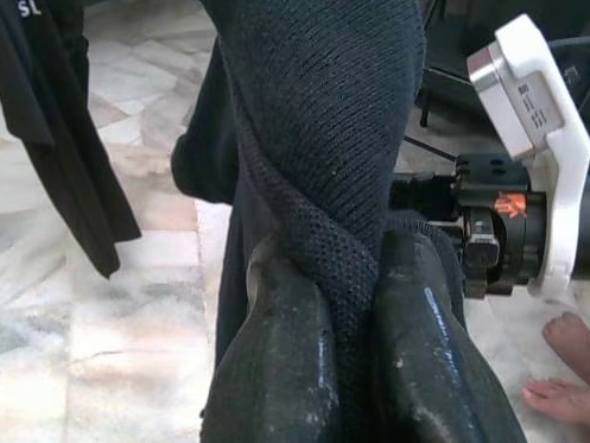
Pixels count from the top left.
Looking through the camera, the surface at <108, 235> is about 882 mm away.
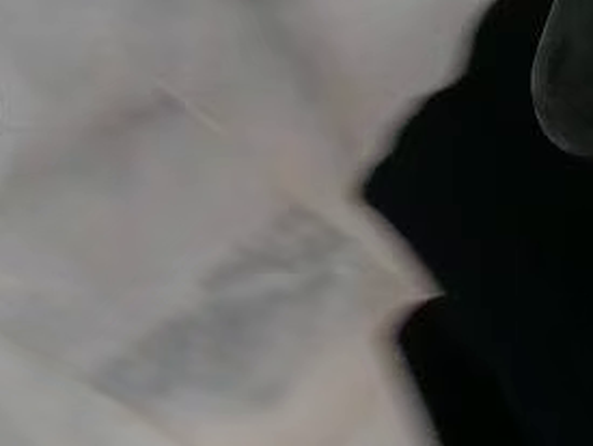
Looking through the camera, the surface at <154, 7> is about 623 mm away.
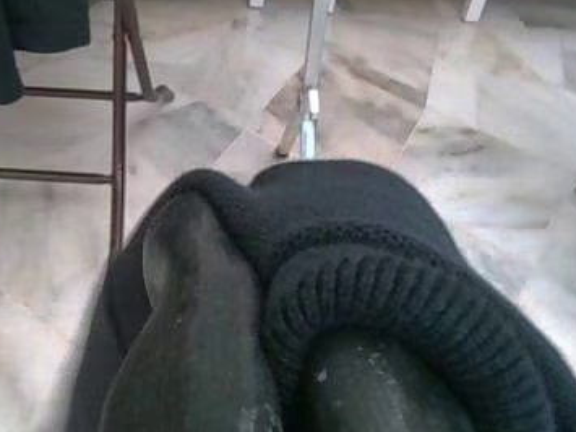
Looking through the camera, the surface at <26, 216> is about 1074 mm away.
